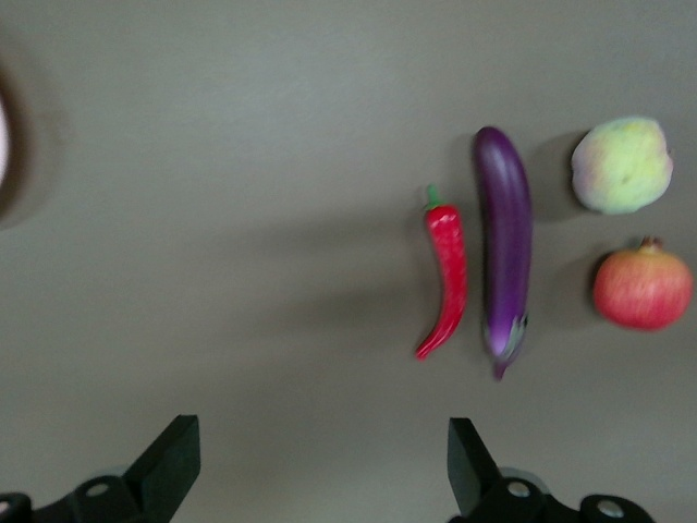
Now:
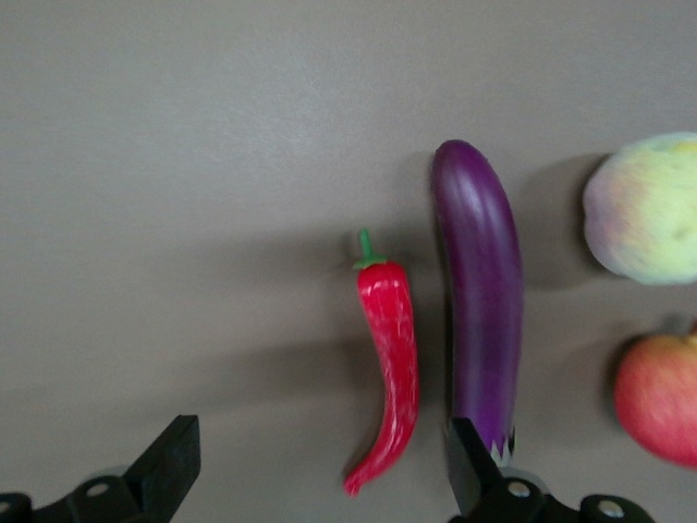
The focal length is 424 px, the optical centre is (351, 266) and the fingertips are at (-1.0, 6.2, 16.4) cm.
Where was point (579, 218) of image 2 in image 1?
[569, 173]
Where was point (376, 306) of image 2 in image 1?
[439, 233]
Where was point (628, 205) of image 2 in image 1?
[596, 164]
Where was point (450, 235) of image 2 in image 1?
[485, 188]
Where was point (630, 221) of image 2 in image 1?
[596, 174]
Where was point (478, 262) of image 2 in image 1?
[504, 205]
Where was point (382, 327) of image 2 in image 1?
[443, 246]
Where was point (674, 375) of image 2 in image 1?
[628, 270]
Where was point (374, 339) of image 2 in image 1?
[438, 254]
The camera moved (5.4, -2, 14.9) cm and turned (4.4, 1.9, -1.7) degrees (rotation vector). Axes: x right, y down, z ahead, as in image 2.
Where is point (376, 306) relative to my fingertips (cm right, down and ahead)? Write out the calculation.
Same point in image 1: (439, 233)
Lens distortion: small
Corrected for the turn = (439, 233) rotated by (-4.4, -1.9, 1.7) degrees = (425, 268)
Shift in x = 425 - 376 = 49 px
Pixels from centre = 425 - 351 = 74 px
Depth = (focal length * move right - pixels from centre * move ahead) / shift = (424 * 5.4 - 74 * 14.9) / 49 = (2289.6 - 1102.6) / 49 = 1187 / 49 = 24.2 cm
Right of the camera = (x - centre x) * depth / focal length = (376 - 351) * 24.2 / 424 = 1.4 cm
Down from the camera = (y - centre y) * depth / focal length = (306 - 266) * 24.2 / 424 = 2.3 cm
From the fingertips = (right, down, depth) - fingertips = (1.4, 2.3, 24.2) - (-1.0, 6.2, 16.4) = (2.4, -3.9, 7.8) cm
Between the fingers? no
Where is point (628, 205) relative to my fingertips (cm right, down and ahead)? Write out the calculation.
Same point in image 1: (596, 164)
Lens distortion: small
Corrected for the turn = (596, 164) rotated by (-4.4, -1.9, 1.7) degrees = (577, 206)
Shift in x = 577 - 628 = -51 px
Pixels from centre = 577 - 351 = 226 px
Depth = (focal length * move right - pixels from centre * move ahead) / shift = (424 * 5.4 - 226 * 14.9) / (-51) = (2289.6 - 3367.4) / (-51) = -1077.8 / (-51) = 21.1 cm
Right of the camera: about 13.9 cm
Down from the camera: about -3.1 cm
From the fingertips = (right, down, depth) - fingertips = (13.9, -3.1, 21.1) - (-1.0, 6.2, 16.4) = (14.9, -9.3, 4.7) cm
Between the fingers? no
